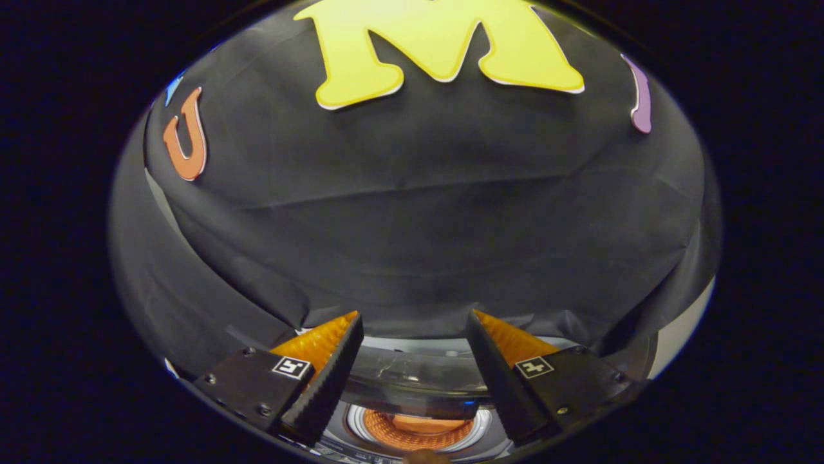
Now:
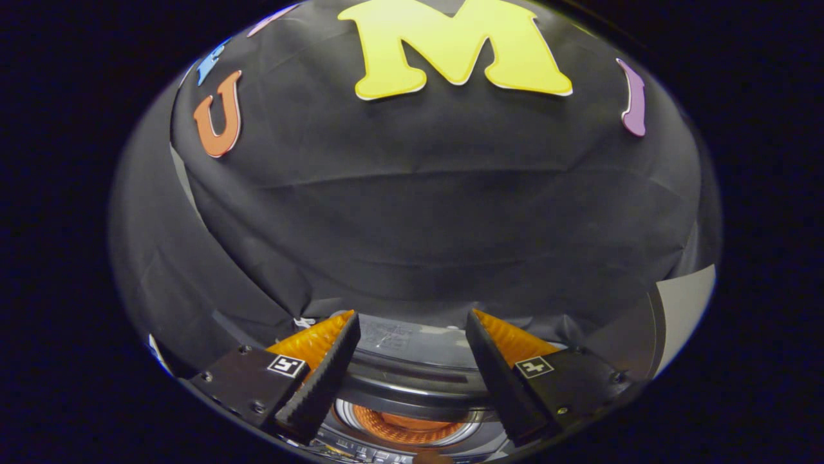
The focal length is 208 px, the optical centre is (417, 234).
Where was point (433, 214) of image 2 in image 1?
[419, 222]
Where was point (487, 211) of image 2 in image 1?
[474, 215]
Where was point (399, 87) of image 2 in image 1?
[370, 90]
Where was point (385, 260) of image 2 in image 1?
[376, 269]
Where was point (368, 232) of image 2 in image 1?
[356, 245]
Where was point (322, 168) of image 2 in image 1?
[299, 186]
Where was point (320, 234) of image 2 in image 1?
[308, 250]
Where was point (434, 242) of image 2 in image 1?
[423, 249]
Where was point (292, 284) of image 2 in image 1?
[289, 299]
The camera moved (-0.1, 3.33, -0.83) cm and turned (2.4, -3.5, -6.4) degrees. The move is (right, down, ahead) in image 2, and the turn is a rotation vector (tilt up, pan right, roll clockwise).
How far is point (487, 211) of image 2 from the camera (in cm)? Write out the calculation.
Same point in image 1: (474, 215)
Lens distortion: small
Without the rotation = (474, 215) rotated by (-2.4, 3.5, 6.4) degrees = (489, 231)
Shift in y = 231 − 211 = 20 px
Pixels from centre = 231 − 234 = -3 px
Depth = (focal length × move down − pixels from centre × move ahead) / shift = (208 × 3.33 − (-3) × (-0.83)) / 20 = (692.64 − 2.49) / 20 = 690.15 / 20 = 34.5 cm
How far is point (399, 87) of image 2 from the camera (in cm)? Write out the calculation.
Same point in image 1: (370, 90)
Lens distortion: too large to triangulate
Estimated depth ≈ 20.3 cm
